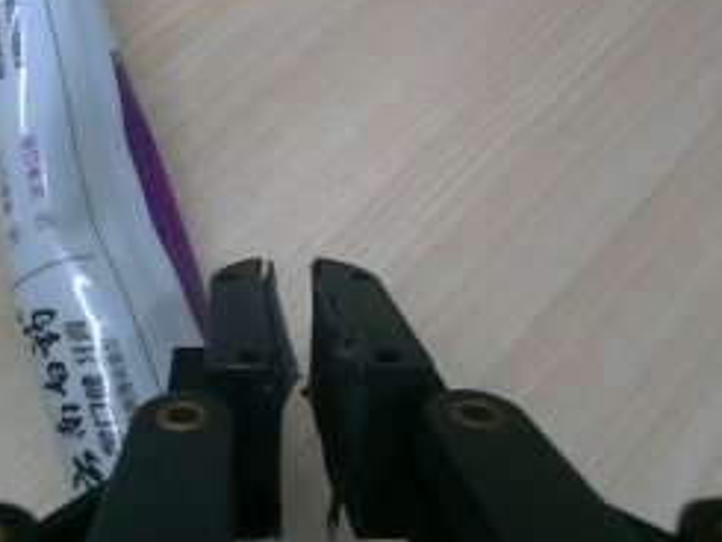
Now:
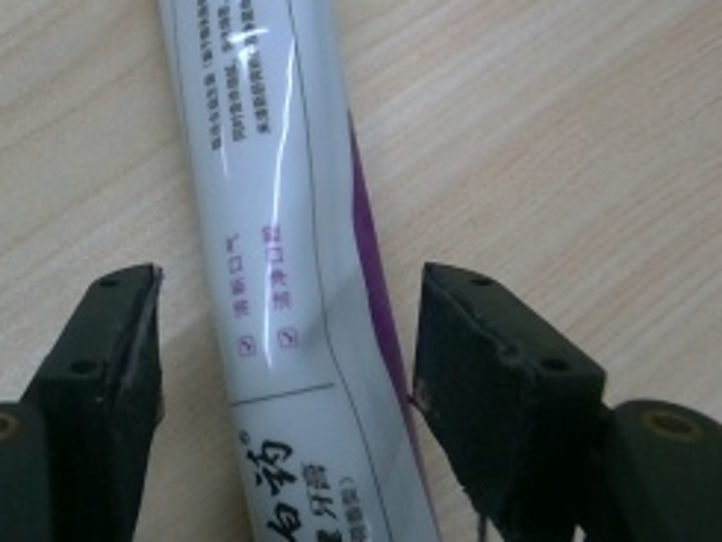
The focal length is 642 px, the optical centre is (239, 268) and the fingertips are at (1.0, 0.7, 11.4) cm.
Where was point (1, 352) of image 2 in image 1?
out of view
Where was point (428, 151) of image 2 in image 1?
[217, 89]
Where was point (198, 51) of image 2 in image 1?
out of view
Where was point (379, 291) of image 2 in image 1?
[158, 193]
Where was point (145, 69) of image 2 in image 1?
out of view
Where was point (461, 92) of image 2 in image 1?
[237, 39]
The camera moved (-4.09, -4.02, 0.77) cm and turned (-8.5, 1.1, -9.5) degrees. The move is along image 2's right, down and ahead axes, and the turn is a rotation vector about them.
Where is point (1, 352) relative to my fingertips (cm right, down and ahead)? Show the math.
Match in image 1: out of view, so can't triangulate
Depth by eye ≈ 12.8 cm
Right of the camera = (x - centre x) × depth / focal length = (1 - 239) × 12.8 / 642 = -4.7 cm
Down from the camera = (y - centre y) × depth / focal length = (352 - 268) × 12.8 / 642 = 1.7 cm
From the fingertips = (right, down, depth) - fingertips = (-4.7, 1.7, 12.8) - (1.0, 0.7, 11.4) = (-5.7, 1.0, 1.4) cm
Between the fingers? no
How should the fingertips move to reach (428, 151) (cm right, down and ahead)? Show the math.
Match in image 1: (217, 89)
Lens distortion: small
Corrected for the turn = (217, 89) rotated by (8.5, -1.1, 9.5) degrees = (243, -21)
Disparity in x = 243 - 428 = -185 px
Pixels from centre = 243 - 239 = 4 px
Depth = (focal length × move right - pixels from centre × move ahead) / disparity = (642 × (-4.09) - 4 × 0.77) / (-185) = (-2625.78 - 3.08) / (-185) = -2628.86 / (-185) = 14.2 cm
Right of the camera = (x - centre x) × depth / focal length = (428 - 239) × 14.2 / 642 = 4.2 cm
Down from the camera = (y - centre y) × depth / focal length = (151 - 268) × 14.2 / 642 = -2.6 cm
From the fingertips = (right, down, depth) - fingertips = (4.2, -2.6, 14.2) - (1.0, 0.7, 11.4) = (3.2, -3.3, 2.8) cm
Between the fingers? no
